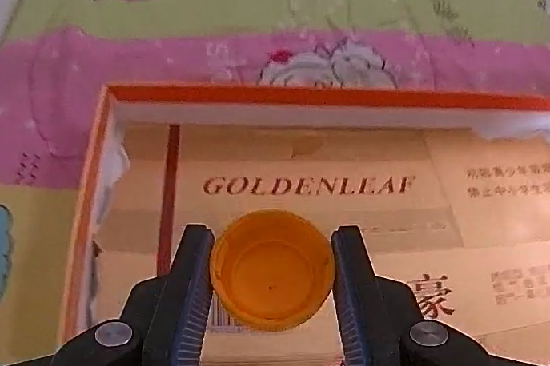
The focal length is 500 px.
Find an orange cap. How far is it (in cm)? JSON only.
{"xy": [269, 265], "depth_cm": 12.0}
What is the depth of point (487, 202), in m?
0.263
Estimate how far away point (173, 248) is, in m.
0.223
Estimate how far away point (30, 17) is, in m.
0.344
